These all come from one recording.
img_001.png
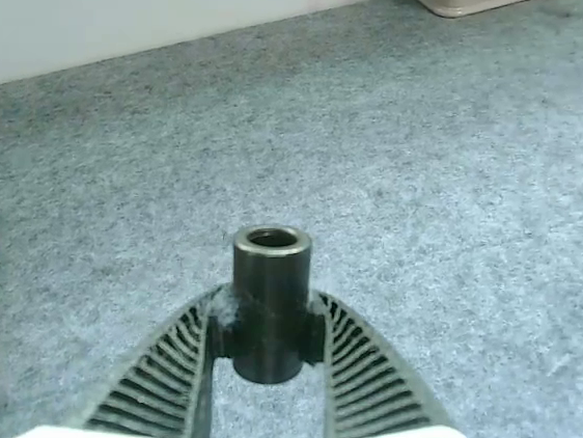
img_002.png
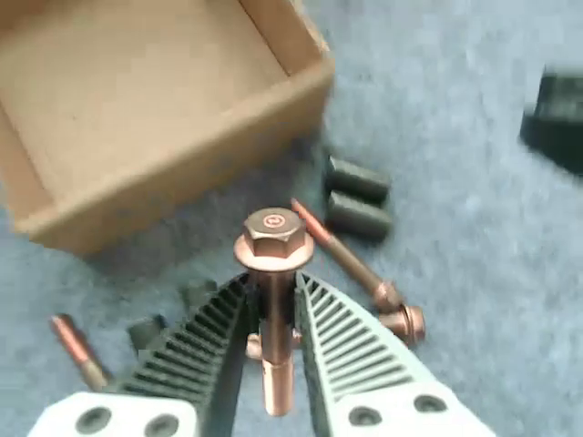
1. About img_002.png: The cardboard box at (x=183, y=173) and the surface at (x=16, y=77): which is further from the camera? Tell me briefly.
The surface at (x=16, y=77) is the more distant one.
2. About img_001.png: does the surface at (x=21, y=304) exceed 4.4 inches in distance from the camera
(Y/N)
Y
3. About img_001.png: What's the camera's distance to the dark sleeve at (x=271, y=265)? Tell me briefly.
That's 4.0 inches.
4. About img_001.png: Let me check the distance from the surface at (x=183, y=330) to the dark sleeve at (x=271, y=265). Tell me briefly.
It comes to 1.0 inches.
